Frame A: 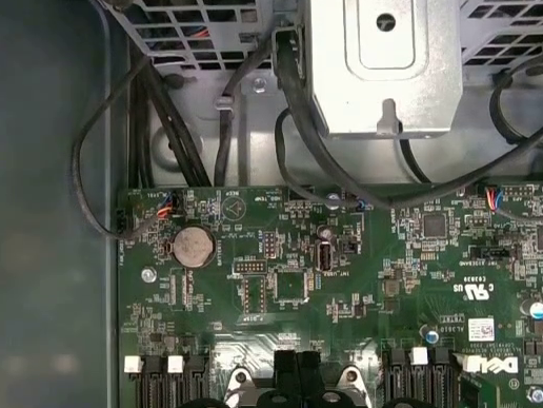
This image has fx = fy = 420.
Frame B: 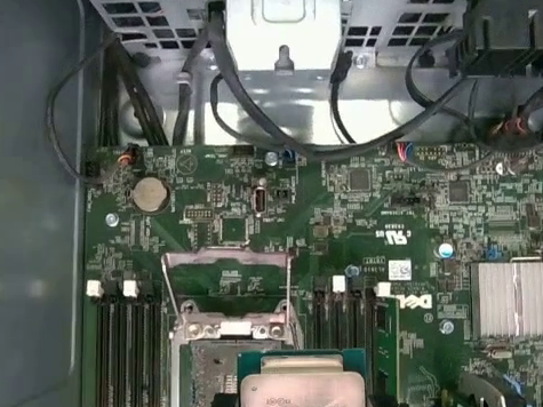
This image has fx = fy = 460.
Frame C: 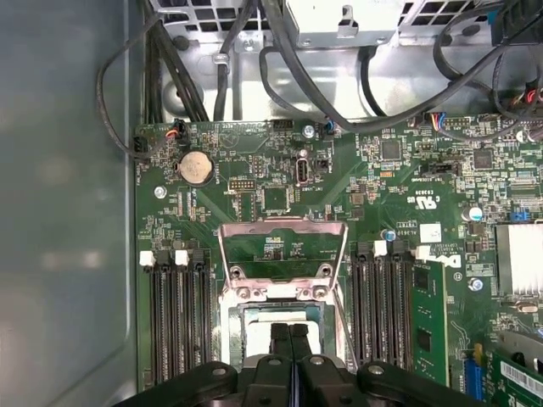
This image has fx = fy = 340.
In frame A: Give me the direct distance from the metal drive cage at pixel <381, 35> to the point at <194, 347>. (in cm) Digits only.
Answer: 16.6
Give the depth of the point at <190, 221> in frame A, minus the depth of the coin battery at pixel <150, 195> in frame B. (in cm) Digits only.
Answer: -5.0
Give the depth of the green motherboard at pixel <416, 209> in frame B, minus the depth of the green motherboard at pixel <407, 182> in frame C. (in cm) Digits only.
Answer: 5.4
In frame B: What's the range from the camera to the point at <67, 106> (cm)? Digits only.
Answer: 25.7
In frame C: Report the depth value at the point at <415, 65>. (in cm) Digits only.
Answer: 22.9
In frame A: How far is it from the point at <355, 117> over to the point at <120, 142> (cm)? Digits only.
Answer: 14.1
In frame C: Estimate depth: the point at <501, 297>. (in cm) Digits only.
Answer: 20.7
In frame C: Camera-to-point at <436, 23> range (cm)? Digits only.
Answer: 22.0
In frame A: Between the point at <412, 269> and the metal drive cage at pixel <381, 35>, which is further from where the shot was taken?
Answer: point at <412, 269>
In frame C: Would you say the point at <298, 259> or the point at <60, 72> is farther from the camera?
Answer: point at <298, 259>
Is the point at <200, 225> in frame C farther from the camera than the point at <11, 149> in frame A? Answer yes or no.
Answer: Yes
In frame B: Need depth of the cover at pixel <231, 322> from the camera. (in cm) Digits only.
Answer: 24.9
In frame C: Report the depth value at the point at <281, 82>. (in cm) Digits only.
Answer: 22.9
